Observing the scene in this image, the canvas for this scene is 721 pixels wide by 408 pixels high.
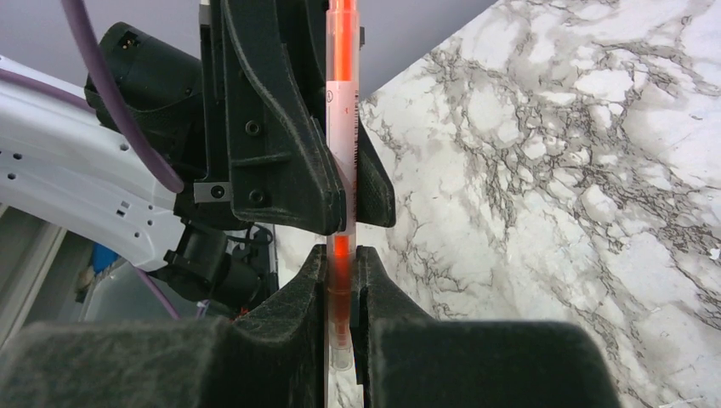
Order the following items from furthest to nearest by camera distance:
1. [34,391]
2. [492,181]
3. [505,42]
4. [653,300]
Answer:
[505,42], [492,181], [653,300], [34,391]

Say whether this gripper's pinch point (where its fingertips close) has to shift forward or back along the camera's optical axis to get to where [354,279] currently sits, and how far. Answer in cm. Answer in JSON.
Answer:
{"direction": "back", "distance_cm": 4.4}

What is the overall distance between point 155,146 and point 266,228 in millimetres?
349

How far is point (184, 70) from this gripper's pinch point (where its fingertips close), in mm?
159

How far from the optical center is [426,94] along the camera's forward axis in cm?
53.8

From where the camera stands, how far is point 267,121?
0.145 meters

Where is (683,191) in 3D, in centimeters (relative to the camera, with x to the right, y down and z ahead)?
(25.4, -1.2, 28.9)

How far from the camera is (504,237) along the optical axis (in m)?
0.355

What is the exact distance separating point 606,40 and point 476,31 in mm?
192

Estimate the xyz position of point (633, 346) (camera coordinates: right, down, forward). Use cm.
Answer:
(19.1, 9.9, 25.7)

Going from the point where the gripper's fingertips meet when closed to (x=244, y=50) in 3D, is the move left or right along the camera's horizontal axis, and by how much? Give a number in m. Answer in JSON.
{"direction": "left", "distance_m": 0.036}

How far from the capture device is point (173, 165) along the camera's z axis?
253 millimetres

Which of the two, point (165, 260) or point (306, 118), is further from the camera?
point (165, 260)

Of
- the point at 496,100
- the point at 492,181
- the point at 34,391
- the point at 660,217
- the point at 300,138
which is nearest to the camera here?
the point at 34,391

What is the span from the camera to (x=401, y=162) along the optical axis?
1.614ft

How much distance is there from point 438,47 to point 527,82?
197mm

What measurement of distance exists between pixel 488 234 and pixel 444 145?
0.145 meters

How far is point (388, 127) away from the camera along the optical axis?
1.800 ft

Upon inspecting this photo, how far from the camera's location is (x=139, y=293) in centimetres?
72.5

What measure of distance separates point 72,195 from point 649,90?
0.555 m

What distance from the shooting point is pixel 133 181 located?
0.286 metres

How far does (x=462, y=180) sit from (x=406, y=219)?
3.05 inches

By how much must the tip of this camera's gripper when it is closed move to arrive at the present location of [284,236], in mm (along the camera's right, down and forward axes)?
(-112, 27, 406)

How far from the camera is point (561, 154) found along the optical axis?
366 mm

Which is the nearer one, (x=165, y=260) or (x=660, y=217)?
(x=660, y=217)

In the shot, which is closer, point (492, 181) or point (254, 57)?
point (254, 57)

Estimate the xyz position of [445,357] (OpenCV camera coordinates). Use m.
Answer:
(0.007, 0.013, 0.032)
